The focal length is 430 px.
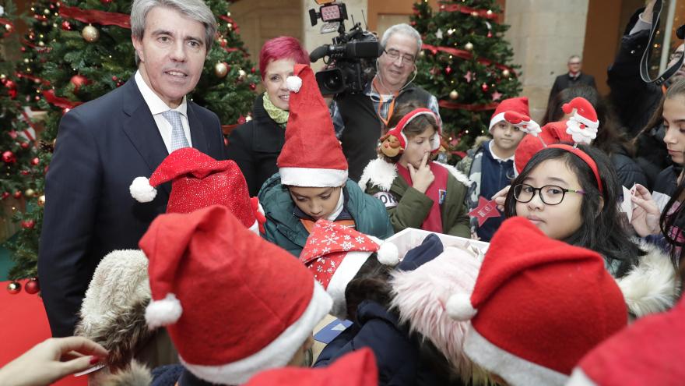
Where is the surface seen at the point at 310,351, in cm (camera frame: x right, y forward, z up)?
(-10, 132, -48)

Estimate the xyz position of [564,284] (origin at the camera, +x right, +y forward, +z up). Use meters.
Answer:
(0.38, 0.74, -0.16)

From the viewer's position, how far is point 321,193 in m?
1.78

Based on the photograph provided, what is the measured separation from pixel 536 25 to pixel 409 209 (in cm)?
517

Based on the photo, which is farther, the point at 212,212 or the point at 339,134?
the point at 339,134

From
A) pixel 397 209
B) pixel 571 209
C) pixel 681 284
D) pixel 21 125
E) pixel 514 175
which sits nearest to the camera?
pixel 681 284

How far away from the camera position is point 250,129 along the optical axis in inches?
95.2

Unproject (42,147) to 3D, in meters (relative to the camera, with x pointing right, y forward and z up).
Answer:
(-1.90, 2.74, 0.29)

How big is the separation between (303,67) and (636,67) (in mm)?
2483

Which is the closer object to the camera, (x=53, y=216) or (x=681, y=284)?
(x=681, y=284)

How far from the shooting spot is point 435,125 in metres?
2.29

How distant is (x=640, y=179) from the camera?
2307 mm

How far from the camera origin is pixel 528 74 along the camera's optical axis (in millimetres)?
6258

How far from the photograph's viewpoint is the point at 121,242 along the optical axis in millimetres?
1591

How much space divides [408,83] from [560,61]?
4381mm

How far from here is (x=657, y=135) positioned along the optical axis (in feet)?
8.09

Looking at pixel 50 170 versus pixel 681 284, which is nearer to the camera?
pixel 681 284

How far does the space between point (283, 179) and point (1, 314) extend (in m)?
2.76

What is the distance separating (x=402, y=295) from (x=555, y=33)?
6.31 m

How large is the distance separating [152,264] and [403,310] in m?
0.52

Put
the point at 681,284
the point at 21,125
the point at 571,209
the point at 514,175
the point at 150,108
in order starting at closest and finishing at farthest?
the point at 681,284 < the point at 571,209 < the point at 150,108 < the point at 514,175 < the point at 21,125

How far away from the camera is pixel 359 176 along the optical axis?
2811 millimetres

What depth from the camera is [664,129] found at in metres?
2.43
